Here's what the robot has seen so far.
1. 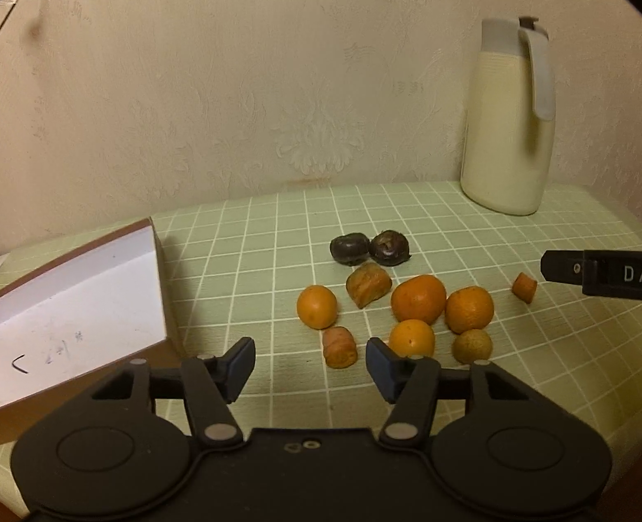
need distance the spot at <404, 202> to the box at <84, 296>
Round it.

17 inches.

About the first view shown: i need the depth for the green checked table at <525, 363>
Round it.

7 inches.

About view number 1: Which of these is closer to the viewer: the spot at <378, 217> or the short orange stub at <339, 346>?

The short orange stub at <339, 346>.

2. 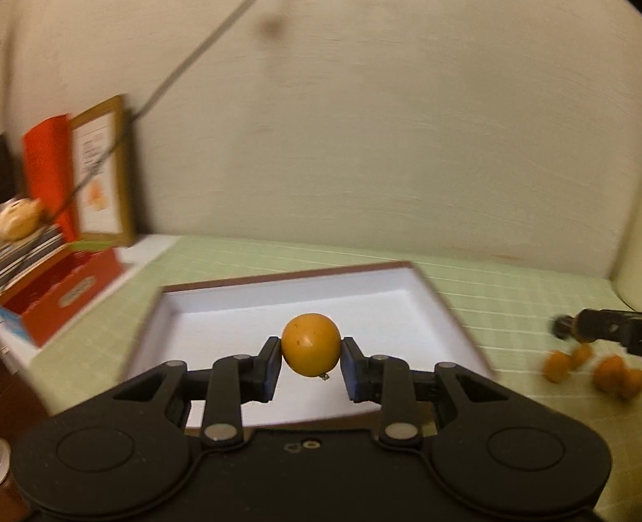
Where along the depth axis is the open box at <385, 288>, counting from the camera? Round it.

16 inches.

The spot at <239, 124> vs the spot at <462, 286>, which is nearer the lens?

The spot at <462, 286>.

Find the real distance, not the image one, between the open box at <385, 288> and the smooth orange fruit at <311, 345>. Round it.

11 inches.

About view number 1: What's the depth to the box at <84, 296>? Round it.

11 inches.

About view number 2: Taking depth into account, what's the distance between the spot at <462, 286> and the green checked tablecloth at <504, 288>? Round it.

3 inches.

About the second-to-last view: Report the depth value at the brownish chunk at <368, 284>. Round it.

9 inches.

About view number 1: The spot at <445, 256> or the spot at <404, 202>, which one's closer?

The spot at <445, 256>.

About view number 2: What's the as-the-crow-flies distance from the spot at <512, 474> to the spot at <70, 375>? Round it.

16 inches.

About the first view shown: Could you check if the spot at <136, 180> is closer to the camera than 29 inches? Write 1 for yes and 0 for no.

1

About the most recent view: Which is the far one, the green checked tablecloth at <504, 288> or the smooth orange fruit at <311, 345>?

The green checked tablecloth.

